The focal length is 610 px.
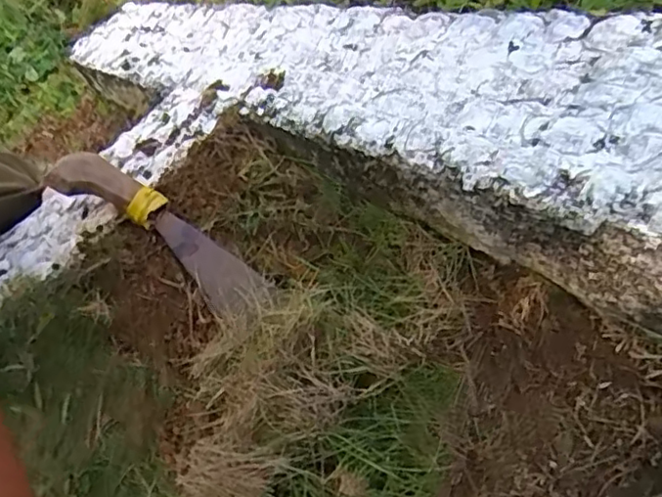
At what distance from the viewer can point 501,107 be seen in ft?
1.308

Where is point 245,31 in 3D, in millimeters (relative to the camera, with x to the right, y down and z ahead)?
(-104, -265, 754)

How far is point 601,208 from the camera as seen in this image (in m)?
0.307

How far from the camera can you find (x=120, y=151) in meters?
0.681

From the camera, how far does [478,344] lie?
0.456 metres

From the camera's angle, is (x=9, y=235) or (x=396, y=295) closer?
(x=396, y=295)

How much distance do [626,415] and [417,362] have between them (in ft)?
0.463

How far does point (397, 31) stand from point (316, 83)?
0.086 meters

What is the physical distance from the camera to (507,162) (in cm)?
36.0

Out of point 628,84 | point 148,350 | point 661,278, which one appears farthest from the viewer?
point 148,350

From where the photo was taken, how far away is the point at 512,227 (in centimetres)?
36.7

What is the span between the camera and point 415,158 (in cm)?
41.4

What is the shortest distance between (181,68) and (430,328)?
48.4cm

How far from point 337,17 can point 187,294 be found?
32.7 centimetres

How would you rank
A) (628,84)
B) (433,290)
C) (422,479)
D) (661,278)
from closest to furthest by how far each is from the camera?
(661,278) < (628,84) < (422,479) < (433,290)

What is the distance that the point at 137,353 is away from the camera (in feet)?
1.773

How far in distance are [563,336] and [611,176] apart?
142mm

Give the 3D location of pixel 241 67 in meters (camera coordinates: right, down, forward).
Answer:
(-0.099, -0.199, 0.673)

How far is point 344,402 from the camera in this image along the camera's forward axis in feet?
1.451

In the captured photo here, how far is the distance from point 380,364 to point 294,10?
459mm

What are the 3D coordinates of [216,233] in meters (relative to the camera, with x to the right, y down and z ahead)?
(-0.109, -0.014, 0.585)

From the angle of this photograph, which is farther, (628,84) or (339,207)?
(339,207)

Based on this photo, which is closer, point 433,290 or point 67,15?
point 433,290
